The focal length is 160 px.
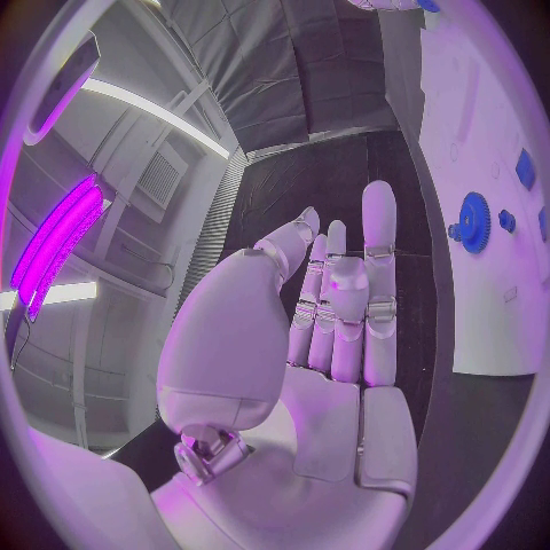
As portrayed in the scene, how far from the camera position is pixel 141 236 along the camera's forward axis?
4.381 feet

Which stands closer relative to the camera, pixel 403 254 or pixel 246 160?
pixel 403 254

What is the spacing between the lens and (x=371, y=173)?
0.778 metres

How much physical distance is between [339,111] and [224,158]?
1.402 metres

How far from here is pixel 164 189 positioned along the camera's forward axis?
145.7 cm

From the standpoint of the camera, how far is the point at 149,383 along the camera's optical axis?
126.4 cm

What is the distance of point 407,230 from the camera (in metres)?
0.649

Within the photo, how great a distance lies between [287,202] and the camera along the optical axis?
3.266 ft

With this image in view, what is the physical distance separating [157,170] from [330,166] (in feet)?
6.110

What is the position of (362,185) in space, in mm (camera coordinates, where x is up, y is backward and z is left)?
(431, -785, -503)

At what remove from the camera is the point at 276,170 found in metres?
1.114

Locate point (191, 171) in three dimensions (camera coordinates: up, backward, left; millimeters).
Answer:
(1136, -1746, 1168)

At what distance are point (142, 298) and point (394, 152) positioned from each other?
2540 millimetres

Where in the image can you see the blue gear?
(473, 221)

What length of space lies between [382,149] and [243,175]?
1.143 m

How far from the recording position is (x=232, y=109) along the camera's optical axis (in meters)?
0.897

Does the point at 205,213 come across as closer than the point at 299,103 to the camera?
No

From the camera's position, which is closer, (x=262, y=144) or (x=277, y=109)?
(x=277, y=109)
